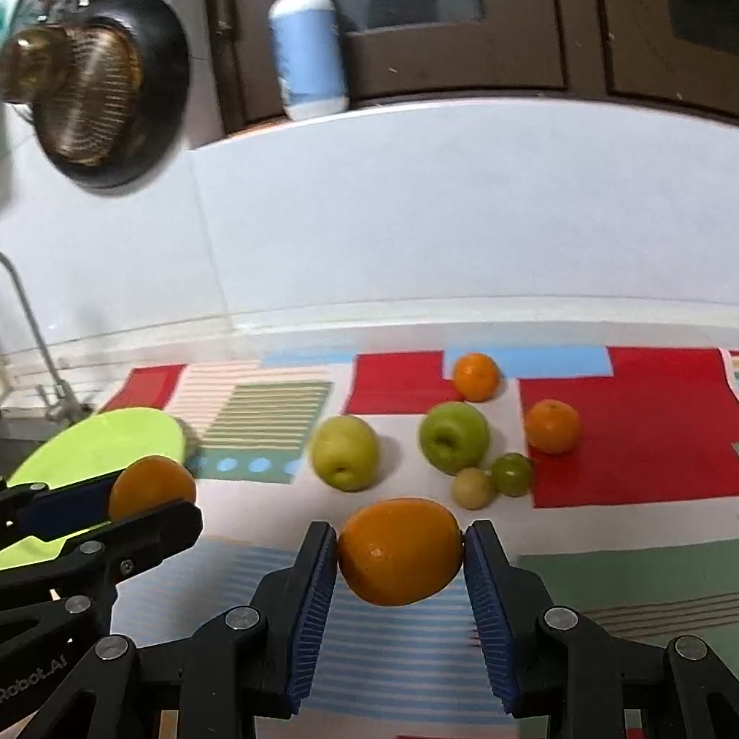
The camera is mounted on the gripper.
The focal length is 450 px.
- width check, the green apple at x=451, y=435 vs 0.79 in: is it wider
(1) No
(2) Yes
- (2)
